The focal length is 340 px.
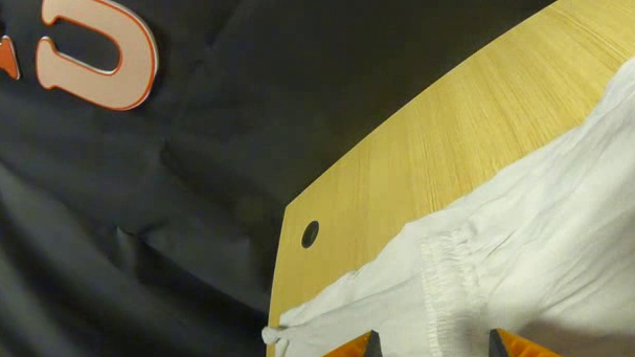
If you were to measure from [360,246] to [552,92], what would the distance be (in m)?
0.325

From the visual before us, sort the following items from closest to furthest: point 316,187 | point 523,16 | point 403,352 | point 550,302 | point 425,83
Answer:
point 550,302, point 403,352, point 523,16, point 425,83, point 316,187

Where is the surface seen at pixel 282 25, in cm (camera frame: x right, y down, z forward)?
(-6.0, -22.5, 40.3)

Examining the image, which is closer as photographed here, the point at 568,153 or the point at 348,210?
the point at 568,153

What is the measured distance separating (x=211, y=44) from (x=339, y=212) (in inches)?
14.02

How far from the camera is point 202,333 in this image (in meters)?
0.749

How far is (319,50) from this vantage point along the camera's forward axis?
1.423ft

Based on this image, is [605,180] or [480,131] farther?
[480,131]

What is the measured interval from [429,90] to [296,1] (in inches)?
10.08

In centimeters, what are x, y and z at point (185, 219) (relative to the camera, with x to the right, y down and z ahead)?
(-30.2, 9.6, 71.0)

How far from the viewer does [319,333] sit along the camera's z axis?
38.0cm

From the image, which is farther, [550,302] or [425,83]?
[425,83]

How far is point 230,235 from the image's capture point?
0.741 meters

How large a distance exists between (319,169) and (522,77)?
42.5cm

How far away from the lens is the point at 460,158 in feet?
1.159

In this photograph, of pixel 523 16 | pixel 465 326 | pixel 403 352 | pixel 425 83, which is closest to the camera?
pixel 465 326

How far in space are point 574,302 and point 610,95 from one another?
0.177 metres

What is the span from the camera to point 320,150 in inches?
24.13

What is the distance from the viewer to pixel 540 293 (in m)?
0.154

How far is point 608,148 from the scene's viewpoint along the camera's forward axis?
0.147 metres

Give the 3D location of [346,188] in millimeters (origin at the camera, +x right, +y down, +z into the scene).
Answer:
(48, 20, 556)

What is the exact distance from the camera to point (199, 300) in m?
0.733

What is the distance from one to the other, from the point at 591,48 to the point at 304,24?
1.145 feet
